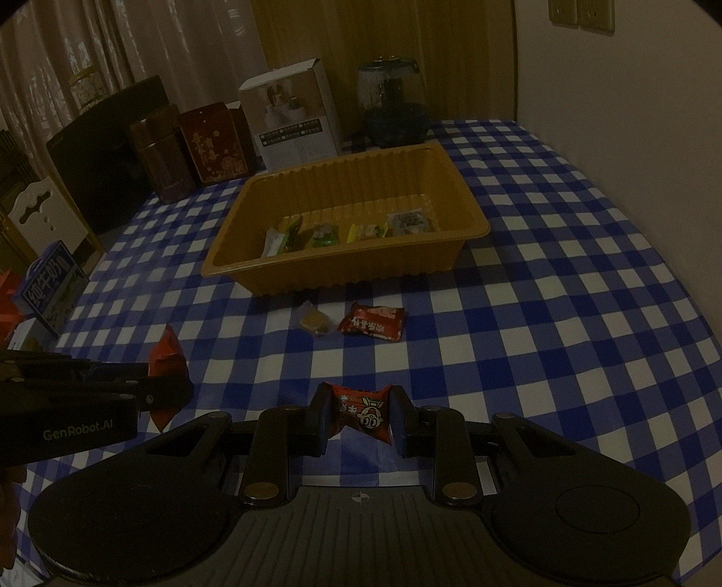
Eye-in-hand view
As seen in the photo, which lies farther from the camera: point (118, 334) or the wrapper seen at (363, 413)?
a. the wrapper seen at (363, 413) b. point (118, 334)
b
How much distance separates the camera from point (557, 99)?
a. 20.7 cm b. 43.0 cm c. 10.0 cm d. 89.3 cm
b
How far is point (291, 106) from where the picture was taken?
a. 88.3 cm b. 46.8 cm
b
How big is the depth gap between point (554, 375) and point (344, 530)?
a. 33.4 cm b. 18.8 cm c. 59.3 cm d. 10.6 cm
b
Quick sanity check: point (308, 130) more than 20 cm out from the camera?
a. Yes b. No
a
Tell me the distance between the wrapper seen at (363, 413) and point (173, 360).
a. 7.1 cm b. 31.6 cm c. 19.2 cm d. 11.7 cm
d
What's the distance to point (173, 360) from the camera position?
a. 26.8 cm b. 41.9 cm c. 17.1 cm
c
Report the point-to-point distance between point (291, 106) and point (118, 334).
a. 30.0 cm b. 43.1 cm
b
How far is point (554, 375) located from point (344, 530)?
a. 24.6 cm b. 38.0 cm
a
